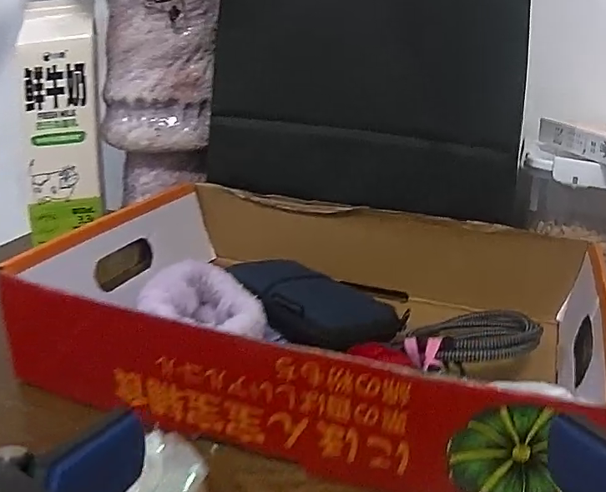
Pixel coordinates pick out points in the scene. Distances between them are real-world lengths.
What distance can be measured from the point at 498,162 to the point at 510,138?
1.9 centimetres

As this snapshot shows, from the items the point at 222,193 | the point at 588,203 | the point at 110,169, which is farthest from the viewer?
the point at 110,169

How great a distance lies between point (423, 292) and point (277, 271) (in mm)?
116

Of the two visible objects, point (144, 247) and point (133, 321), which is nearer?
point (133, 321)

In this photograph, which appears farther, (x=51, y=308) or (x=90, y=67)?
(x=90, y=67)

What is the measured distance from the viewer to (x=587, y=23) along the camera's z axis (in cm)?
47.9

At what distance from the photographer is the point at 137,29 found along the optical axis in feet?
1.64

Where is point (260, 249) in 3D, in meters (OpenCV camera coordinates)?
(-0.036, 0.003, 0.514)

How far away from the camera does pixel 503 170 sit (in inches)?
16.96

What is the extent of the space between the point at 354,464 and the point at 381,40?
0.31 meters

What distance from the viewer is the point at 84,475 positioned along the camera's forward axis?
10.0 cm

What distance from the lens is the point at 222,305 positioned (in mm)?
339

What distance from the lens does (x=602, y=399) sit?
9.45 inches

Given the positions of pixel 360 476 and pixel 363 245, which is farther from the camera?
pixel 363 245

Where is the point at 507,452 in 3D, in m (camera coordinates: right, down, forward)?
(0.083, 0.085, 0.236)

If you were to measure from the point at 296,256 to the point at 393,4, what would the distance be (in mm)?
213

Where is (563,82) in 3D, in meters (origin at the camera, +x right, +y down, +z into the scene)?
(0.229, -0.148, 0.503)

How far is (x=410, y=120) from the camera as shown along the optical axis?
45.2 cm

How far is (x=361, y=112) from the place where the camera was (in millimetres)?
466

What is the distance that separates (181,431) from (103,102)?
35.3cm

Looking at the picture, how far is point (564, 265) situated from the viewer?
422 millimetres

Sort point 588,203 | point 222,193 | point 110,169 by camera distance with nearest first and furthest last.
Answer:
point 588,203
point 222,193
point 110,169

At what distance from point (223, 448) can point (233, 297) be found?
0.09 metres
